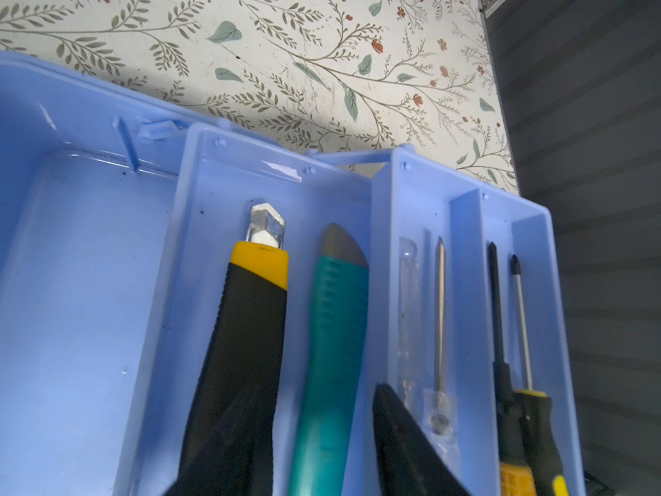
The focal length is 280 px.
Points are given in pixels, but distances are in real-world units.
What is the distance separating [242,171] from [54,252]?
0.430ft

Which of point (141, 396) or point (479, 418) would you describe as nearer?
point (141, 396)

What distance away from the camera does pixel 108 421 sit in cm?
16.4

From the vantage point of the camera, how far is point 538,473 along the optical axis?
0.451 ft

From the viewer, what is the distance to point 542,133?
44.1 cm

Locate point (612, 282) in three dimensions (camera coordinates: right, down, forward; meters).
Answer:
(0.367, 0.041, 0.379)

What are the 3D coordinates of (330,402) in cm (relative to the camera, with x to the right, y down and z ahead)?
(0.0, 6.5, 12.7)

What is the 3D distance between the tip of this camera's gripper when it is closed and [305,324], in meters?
0.055

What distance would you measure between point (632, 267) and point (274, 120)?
461 mm

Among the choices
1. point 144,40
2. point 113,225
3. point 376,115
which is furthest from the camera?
point 376,115

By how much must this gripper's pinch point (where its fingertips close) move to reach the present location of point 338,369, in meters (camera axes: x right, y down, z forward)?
(0.008, 0.005, 0.037)

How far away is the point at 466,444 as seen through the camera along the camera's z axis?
13.3 cm

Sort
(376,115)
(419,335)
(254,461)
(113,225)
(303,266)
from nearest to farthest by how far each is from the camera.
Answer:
(254,461) → (419,335) → (303,266) → (113,225) → (376,115)

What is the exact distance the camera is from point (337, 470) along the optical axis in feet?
0.396

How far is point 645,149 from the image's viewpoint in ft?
1.142

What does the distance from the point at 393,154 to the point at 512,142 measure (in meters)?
0.467

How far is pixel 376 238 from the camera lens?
131 mm

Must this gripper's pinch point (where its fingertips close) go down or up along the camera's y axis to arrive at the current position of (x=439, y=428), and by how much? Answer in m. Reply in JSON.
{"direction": "down", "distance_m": 0.027}

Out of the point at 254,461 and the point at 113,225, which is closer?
the point at 254,461

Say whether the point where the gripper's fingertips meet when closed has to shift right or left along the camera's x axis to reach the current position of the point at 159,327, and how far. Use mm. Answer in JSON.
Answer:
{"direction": "left", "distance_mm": 62}

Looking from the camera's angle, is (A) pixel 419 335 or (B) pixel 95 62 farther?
(B) pixel 95 62

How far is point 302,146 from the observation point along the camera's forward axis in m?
0.255

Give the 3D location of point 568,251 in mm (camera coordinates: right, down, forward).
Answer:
(345, 5, 418)

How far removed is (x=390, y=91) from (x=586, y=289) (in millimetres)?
373

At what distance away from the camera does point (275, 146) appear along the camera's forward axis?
13.6 centimetres

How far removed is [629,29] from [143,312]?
0.601m

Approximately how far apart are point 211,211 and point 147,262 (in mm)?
84
